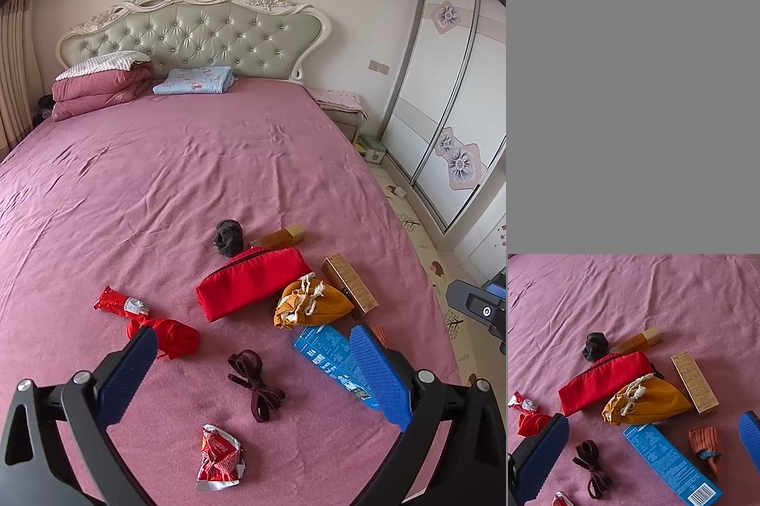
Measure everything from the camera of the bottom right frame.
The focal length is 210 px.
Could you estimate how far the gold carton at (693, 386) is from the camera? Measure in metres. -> It's about 0.357 metres away.
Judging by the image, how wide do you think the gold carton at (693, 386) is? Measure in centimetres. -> 3.8 centimetres wide.
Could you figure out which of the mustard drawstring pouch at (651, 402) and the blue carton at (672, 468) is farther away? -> My answer is the mustard drawstring pouch.
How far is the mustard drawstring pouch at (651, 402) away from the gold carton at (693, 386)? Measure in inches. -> Estimated: 3.0 inches.
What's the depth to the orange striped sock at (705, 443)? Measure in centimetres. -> It's about 29.3 centimetres away.
